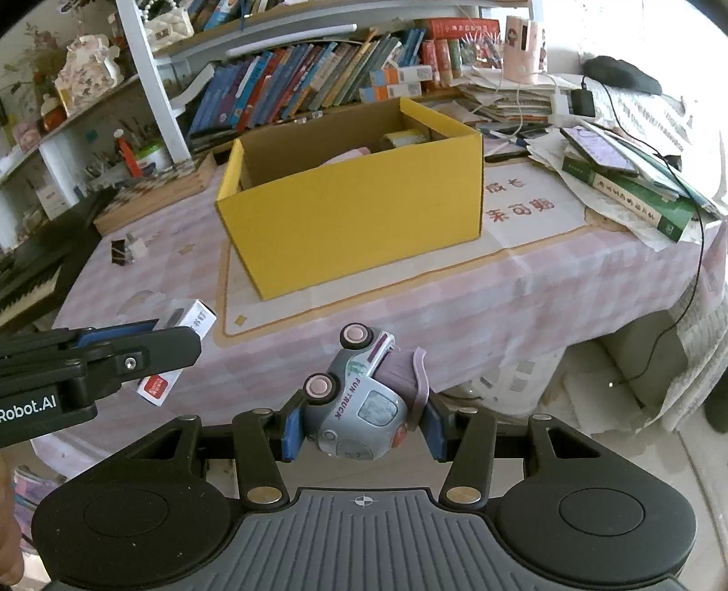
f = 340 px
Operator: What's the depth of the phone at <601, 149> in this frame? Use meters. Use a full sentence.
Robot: Along the camera's viewing axis, the phone at <601, 149> is 0.37 m out.
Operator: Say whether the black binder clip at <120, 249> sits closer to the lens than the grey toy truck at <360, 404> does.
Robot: No
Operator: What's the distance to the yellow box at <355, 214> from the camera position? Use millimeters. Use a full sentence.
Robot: In camera coordinates, the yellow box at <355, 214> has a depth of 287 mm.
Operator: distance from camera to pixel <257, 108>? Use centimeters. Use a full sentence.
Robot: Seen from the camera, pixel <257, 108> lies at a depth of 69 cm.
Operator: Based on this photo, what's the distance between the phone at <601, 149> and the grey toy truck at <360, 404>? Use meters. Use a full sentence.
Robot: Going straight from the phone at <601, 149> to the grey toy truck at <360, 404> covers 0.51 m.
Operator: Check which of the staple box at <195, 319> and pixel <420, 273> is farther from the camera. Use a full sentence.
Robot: Between the staple box at <195, 319> and pixel <420, 273>, the object deeper in the scene is pixel <420, 273>.
